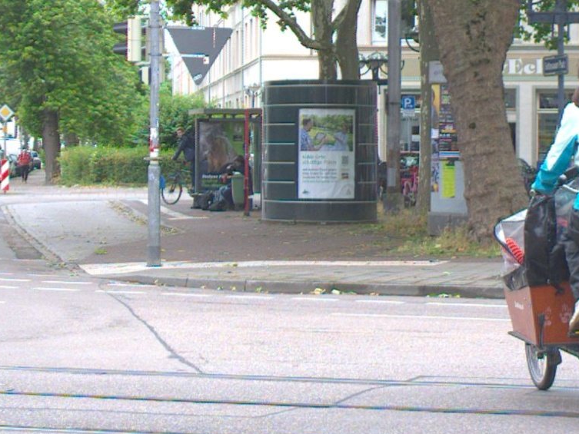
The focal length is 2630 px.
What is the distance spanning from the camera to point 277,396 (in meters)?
14.0

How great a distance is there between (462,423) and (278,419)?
0.88 m

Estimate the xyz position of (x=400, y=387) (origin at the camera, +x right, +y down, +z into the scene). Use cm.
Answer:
(61, 92, 1443)

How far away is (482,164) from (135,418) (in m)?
28.7

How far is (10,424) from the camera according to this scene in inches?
495

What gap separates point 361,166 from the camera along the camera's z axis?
50.1 m

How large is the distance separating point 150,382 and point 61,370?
2.56 feet

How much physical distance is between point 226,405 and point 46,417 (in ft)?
3.40

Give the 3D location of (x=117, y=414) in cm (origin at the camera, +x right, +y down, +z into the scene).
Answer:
(-84, 96, 1289)

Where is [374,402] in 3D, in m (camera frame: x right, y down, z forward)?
(0.44, 0.95, 13.64)

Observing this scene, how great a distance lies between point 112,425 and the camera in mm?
12543

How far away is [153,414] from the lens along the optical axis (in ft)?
42.5

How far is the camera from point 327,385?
47.5ft

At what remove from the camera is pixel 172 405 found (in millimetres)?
13285

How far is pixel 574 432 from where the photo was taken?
12.3 metres

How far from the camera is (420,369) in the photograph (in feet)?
51.8

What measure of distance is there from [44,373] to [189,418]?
251 cm
